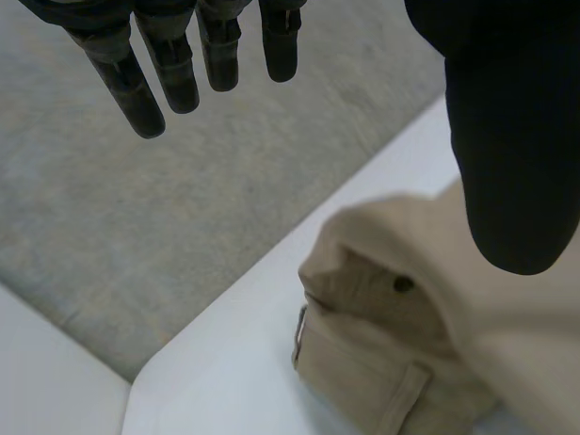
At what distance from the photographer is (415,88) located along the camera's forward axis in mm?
658

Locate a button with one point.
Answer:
(402, 283)

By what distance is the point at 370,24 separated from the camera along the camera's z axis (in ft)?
2.009

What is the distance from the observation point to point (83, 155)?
53.0 centimetres

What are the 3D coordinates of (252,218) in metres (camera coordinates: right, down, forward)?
(-0.062, 0.002, 0.619)

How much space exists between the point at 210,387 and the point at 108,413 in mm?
181

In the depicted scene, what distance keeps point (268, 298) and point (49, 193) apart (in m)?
0.348

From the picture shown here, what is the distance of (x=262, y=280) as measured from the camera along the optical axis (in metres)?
0.571

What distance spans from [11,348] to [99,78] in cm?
37.2

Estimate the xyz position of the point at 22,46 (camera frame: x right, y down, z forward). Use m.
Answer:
(-0.353, -0.226, 0.487)

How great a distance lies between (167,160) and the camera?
0.563 metres

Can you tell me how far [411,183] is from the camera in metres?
0.516

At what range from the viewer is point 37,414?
0.417 meters

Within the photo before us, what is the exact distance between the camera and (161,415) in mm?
458

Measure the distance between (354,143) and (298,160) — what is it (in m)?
0.107
